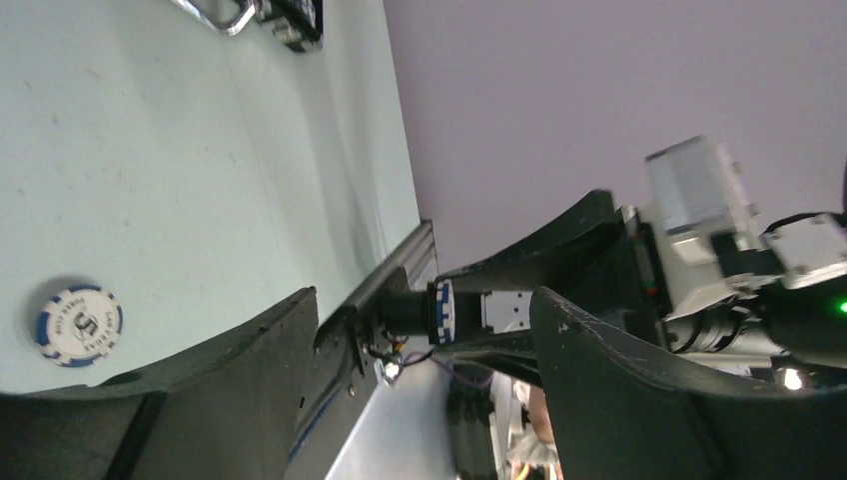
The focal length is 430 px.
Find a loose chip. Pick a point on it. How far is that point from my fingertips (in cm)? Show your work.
Where the fingertips would meet: at (422, 296), depth ≈ 14.9 cm
Loose chip: at (78, 324), depth ≈ 21.7 cm
Forward = object depth - fingertip depth = 21.7 - 14.9 = 6.8 cm
Right of the fingertips ≈ -17.6 cm
Down from the fingertips ≈ 2.4 cm
Straight-line distance = √(forward² + right² + down²) = √(6.8² + (-17.6)² + 2.4²) = 19.0 cm
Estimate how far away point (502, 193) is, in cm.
81.5
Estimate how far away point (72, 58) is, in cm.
22.8
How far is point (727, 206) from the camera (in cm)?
15.0
